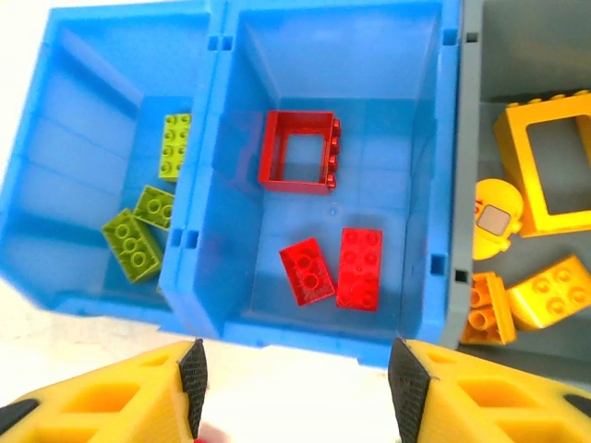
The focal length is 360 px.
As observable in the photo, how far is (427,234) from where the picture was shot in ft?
0.64

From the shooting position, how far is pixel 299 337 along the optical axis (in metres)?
0.25

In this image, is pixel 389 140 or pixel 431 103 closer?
pixel 431 103

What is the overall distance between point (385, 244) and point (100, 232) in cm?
26.3

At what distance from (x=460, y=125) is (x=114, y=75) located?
1.001ft

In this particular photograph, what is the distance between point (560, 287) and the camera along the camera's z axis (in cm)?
25.5

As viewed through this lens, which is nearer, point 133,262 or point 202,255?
point 202,255

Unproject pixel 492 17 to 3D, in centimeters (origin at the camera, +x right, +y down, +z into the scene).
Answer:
(12.2, -12.4, 21.7)

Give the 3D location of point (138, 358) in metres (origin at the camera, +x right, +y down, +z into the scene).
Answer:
(-0.034, 0.030, 0.080)

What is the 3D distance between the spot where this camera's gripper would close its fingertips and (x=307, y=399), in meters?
0.23

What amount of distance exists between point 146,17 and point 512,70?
27.1 centimetres

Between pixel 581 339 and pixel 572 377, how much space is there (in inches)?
2.11

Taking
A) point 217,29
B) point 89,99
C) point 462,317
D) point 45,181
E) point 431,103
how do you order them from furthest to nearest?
point 89,99, point 45,181, point 217,29, point 431,103, point 462,317

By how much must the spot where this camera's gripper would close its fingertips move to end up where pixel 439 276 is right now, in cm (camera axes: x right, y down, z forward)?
(7.6, -0.7, 9.6)

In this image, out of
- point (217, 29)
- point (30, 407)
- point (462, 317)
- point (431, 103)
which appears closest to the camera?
point (30, 407)

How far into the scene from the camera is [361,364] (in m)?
0.24

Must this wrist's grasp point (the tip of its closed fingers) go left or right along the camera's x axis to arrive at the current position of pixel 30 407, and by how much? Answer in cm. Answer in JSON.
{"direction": "left", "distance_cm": 4.6}

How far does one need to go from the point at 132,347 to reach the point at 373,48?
32.8 centimetres

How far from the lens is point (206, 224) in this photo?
0.23 meters

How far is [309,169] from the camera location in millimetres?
327

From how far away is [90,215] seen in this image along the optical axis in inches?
13.02

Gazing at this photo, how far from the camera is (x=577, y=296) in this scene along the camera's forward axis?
252mm

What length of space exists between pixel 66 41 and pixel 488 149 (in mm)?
356

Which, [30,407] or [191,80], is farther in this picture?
[191,80]

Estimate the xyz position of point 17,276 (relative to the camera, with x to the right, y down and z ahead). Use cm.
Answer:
(-20.5, 4.0, 26.9)

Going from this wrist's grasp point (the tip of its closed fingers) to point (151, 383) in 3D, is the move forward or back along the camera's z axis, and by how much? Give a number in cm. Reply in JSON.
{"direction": "back", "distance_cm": 2.4}

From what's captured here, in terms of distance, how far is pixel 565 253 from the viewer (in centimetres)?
27.3
